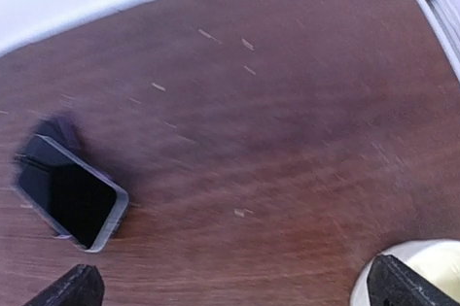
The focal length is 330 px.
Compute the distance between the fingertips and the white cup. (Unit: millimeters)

159

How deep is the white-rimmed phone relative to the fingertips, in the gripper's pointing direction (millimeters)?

169

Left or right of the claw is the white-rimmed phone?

left

